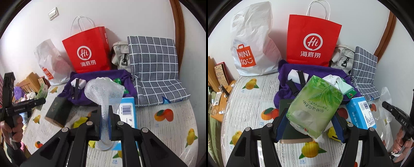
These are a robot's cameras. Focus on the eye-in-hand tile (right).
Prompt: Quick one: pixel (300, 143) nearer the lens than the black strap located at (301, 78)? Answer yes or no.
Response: Yes

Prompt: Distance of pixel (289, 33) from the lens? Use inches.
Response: 10.1 inches

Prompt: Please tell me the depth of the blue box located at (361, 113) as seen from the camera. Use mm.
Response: 234 millimeters

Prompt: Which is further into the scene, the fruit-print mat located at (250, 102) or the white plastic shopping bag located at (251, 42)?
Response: The fruit-print mat

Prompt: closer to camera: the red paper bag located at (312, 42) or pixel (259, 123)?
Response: Pixel (259, 123)

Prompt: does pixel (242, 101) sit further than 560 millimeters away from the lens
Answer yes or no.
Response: No

